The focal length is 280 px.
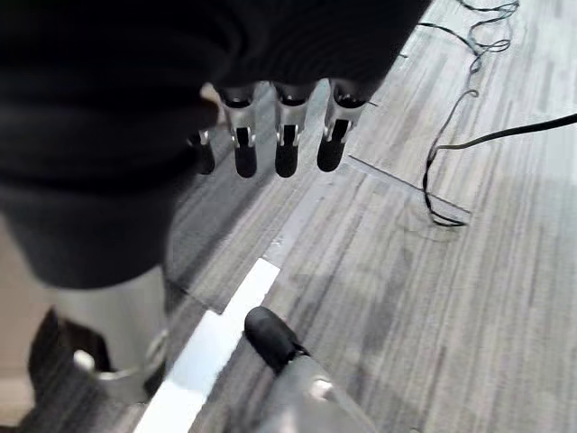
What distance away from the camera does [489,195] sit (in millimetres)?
732

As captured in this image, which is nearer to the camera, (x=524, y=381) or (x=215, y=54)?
(x=215, y=54)

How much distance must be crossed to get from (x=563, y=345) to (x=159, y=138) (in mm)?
846

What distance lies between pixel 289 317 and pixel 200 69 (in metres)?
0.55

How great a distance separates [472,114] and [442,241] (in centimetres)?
44.0

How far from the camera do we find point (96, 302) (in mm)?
97

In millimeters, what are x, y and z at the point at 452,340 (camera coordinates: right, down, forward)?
(346, 220, 577)

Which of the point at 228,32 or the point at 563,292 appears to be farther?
the point at 563,292

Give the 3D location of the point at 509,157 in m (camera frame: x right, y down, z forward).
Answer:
(0.627, -0.208, 0.780)

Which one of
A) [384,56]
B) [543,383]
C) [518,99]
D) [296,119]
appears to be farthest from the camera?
[518,99]

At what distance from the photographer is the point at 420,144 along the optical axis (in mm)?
775

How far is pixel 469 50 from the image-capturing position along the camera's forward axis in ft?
3.15

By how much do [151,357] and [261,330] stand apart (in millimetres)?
423

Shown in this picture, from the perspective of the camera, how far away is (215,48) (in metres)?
0.06

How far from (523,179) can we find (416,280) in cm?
44.9

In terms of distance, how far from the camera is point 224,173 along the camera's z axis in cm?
70.6

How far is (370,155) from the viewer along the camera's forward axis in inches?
29.65

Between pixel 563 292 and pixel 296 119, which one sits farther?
pixel 563 292

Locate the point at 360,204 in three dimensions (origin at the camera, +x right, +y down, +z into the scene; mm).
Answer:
(192, -70, 695)

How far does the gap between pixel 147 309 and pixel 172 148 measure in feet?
0.23

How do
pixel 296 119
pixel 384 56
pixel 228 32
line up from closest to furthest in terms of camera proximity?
pixel 228 32
pixel 384 56
pixel 296 119

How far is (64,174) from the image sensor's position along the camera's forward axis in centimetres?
6.0

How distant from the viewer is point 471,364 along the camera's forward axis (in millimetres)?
559
